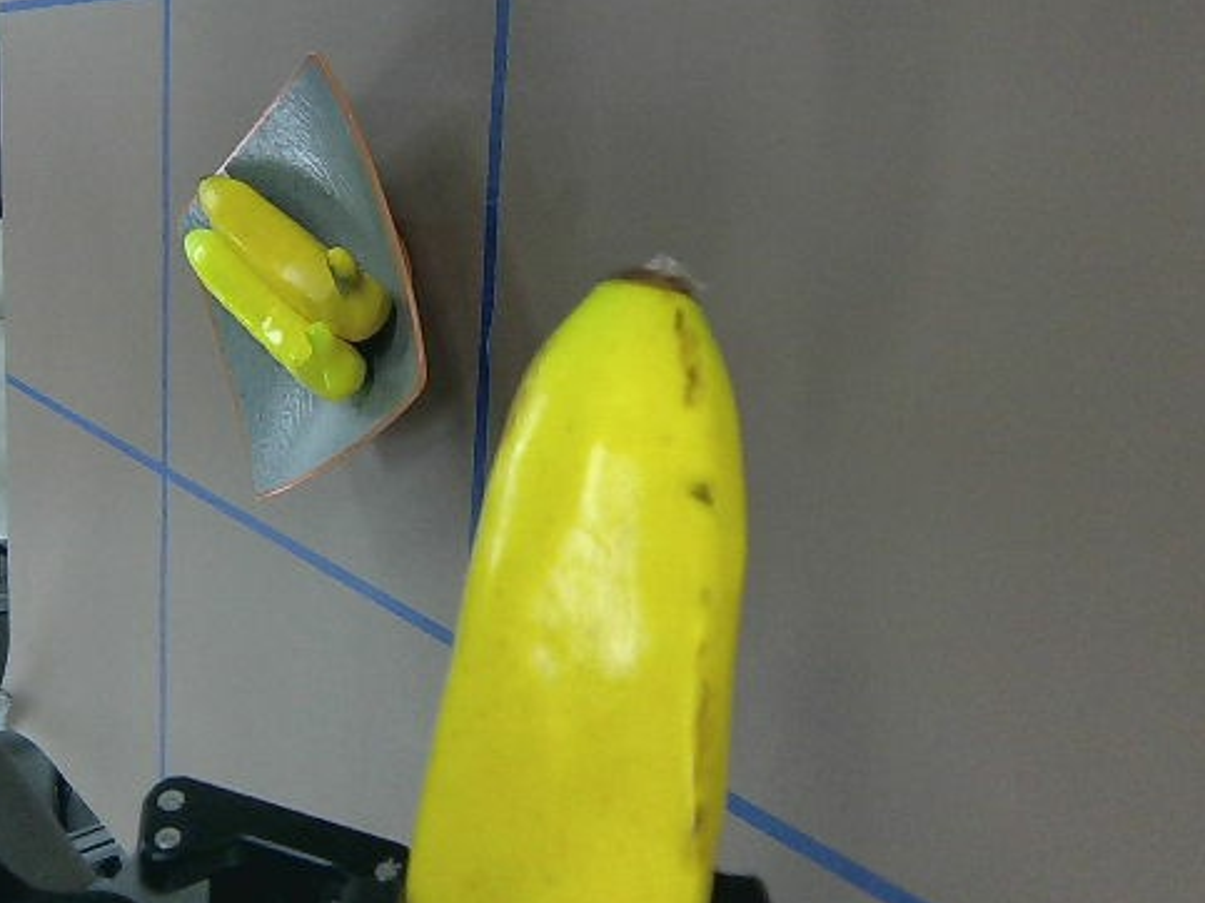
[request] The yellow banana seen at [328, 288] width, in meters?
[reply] 0.037 m
